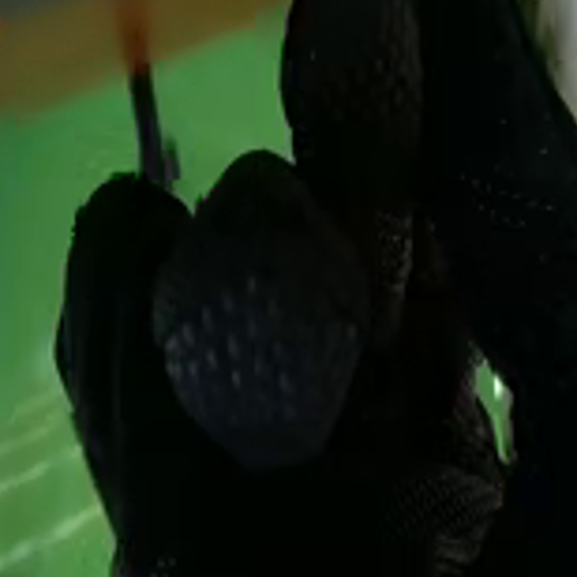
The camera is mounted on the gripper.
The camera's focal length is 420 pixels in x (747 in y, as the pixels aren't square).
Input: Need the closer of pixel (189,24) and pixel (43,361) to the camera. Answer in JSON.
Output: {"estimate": "pixel (189,24)"}
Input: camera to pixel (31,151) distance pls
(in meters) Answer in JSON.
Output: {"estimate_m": 1.176}
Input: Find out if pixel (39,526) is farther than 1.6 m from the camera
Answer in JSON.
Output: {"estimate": false}
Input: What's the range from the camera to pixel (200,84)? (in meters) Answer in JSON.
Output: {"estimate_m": 1.161}
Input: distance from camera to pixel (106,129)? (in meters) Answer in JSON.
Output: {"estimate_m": 1.201}
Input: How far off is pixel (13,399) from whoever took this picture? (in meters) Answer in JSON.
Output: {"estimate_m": 1.197}
